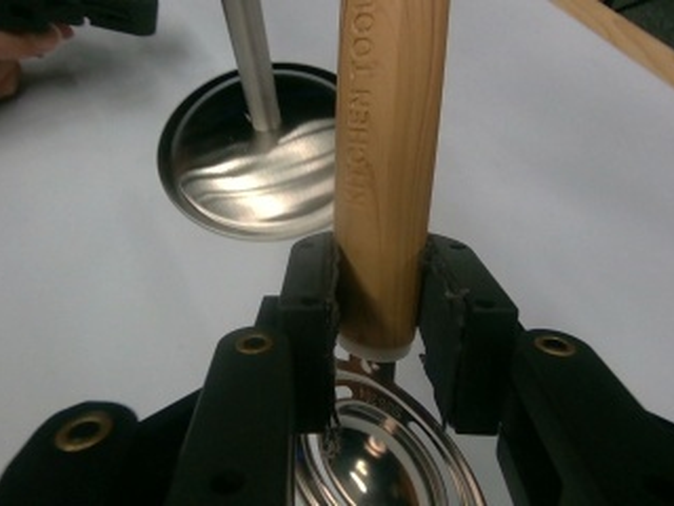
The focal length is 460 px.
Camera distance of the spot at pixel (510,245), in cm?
26.5 cm

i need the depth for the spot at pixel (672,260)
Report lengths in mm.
259 mm

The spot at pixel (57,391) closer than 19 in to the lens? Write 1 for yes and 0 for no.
1

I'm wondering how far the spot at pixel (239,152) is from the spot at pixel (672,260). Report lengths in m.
0.264 m

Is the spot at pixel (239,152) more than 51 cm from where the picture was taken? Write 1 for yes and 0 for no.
0

